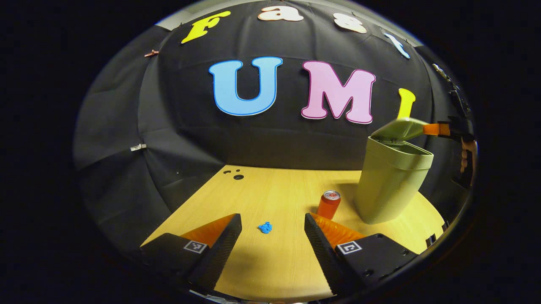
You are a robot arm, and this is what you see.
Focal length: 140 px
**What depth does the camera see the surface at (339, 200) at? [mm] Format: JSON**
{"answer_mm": 336}

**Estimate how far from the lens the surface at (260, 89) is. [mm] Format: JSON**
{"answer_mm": 503}

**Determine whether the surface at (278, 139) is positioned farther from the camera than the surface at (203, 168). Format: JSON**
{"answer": false}

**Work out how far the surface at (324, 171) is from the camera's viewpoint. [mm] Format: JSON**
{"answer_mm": 709}

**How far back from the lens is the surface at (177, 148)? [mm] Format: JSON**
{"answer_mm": 642}

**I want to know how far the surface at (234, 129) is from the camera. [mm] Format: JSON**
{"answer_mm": 618}

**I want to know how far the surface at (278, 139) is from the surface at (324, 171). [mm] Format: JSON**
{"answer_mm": 334}

